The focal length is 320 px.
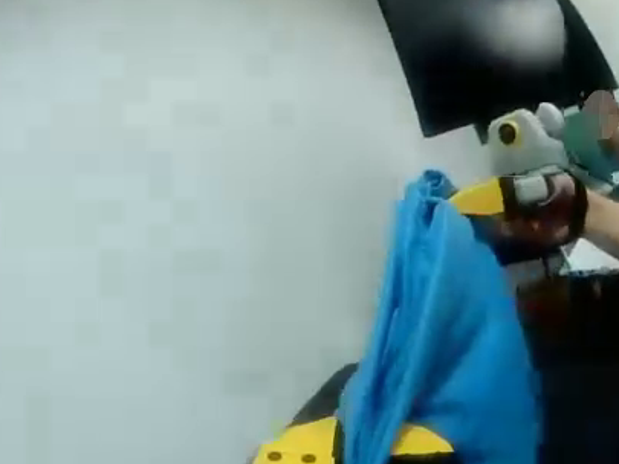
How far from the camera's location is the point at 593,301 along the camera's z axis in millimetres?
363

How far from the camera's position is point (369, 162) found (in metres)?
1.203

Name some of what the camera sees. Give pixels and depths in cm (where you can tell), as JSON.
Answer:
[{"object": "white wall", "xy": [115, 212], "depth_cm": 58.0}, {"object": "blue cloth", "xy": [443, 350]}]

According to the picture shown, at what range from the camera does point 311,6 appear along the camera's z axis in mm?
1331

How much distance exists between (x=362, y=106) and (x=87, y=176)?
110.1cm

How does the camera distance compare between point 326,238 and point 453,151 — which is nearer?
point 326,238

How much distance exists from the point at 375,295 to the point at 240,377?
1.772ft

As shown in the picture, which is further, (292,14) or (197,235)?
(292,14)

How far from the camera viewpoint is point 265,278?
2.534 ft

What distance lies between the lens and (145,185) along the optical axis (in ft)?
2.102

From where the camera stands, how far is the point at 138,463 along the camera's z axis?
0.429 metres

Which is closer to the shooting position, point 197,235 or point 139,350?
point 139,350

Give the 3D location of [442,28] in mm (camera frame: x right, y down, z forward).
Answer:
(185, -318, 391)

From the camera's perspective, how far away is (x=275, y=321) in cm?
75.4

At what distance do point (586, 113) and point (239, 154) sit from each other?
931mm

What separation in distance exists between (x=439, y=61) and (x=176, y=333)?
0.663 m

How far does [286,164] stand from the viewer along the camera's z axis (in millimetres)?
930

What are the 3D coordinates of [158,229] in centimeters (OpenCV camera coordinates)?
(-32.0, -1.3, 63.4)
